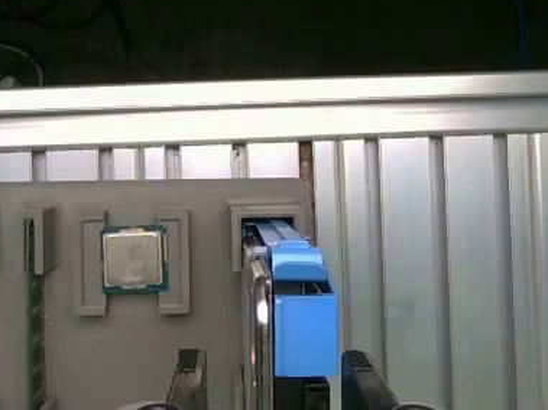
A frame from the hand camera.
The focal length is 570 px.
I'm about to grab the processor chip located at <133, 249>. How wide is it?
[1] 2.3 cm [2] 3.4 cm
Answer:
2
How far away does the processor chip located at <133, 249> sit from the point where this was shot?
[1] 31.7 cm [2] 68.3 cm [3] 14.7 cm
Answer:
1
